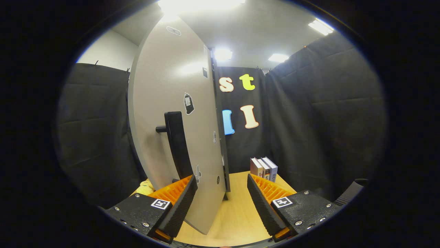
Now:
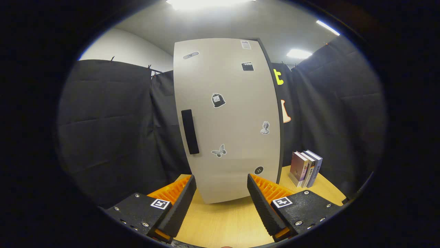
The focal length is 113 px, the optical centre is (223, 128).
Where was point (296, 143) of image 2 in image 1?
[263, 148]
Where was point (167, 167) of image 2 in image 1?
[140, 167]
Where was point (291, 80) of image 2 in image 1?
[264, 85]
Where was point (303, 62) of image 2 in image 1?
[277, 67]
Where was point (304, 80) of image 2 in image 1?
[276, 86]
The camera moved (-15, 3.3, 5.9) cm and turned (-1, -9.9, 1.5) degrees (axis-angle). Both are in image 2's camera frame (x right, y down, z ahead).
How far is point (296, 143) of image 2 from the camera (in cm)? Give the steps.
Match in image 1: (263, 148)
Lens distortion: too large to triangulate
Depth by eye ≈ 111.0 cm
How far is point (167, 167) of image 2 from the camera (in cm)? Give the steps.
Match in image 1: (140, 167)
Lens distortion: too large to triangulate
Depth by eye ≈ 97.0 cm
